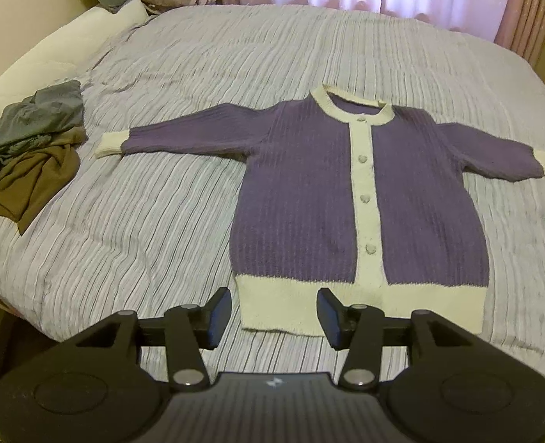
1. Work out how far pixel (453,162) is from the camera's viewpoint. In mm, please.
493 millimetres from the camera.
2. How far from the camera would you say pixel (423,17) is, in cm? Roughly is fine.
The camera is 114 centimetres from pixel (423,17).
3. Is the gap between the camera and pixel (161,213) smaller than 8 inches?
nope
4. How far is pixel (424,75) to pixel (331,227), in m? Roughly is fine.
It comes to 0.64 metres.
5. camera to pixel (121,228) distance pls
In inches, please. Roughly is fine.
Roughly 19 inches.
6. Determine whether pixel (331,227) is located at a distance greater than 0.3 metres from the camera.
yep
